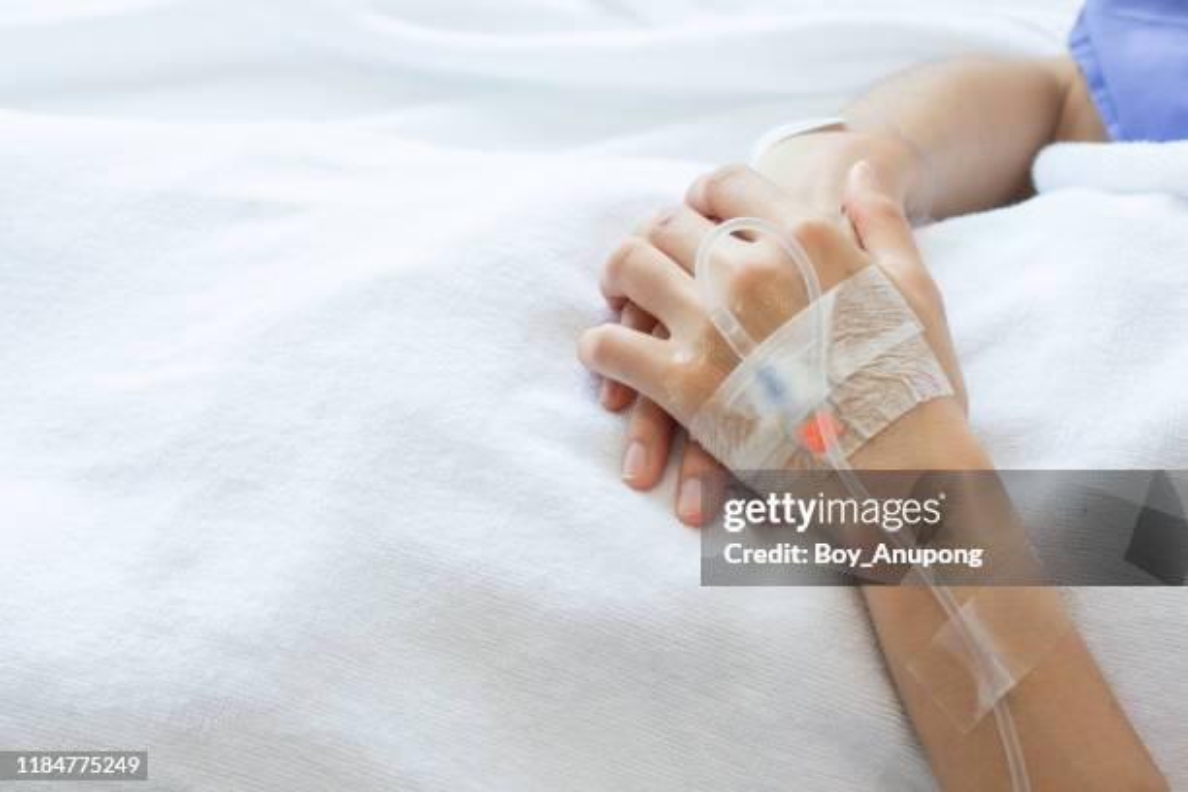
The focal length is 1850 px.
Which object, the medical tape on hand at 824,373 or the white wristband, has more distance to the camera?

the white wristband

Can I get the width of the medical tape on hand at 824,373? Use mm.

50 millimetres

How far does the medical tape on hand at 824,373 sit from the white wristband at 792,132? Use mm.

182 millimetres

